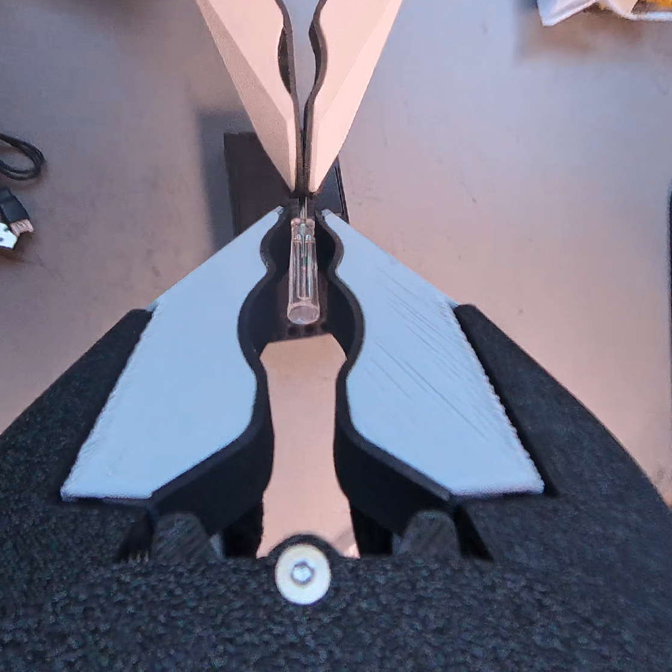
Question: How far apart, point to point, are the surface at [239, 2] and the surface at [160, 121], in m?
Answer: 0.14 meters

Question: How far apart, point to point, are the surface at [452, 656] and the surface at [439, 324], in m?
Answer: 0.05 meters

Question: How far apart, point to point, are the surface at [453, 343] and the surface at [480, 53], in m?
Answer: 0.27 meters

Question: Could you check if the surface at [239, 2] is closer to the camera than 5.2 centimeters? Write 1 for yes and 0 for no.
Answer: 0

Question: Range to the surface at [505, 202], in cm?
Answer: 28 centimeters

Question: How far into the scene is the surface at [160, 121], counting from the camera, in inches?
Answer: 9 inches

